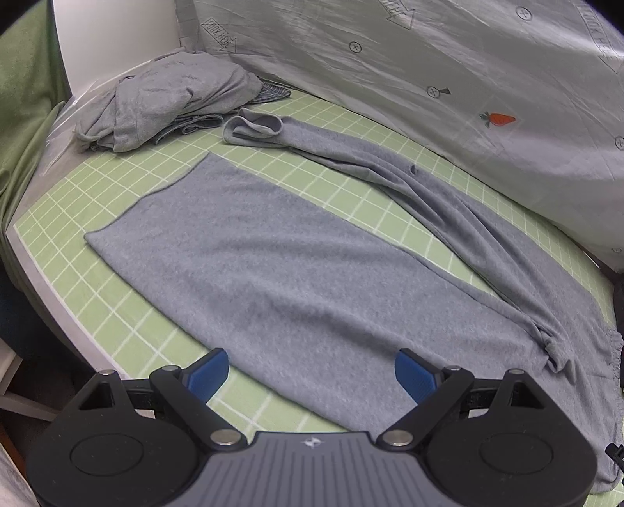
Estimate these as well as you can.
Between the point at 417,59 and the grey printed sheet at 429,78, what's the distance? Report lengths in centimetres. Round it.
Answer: 5 centimetres
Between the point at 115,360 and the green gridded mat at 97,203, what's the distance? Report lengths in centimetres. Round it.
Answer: 26 centimetres
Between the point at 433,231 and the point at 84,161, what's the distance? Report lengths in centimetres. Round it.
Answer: 63 centimetres
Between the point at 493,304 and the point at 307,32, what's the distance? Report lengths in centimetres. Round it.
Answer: 67 centimetres
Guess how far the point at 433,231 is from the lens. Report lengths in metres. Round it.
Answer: 0.40 metres
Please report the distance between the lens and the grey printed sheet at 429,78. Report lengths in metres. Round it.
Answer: 0.43 metres
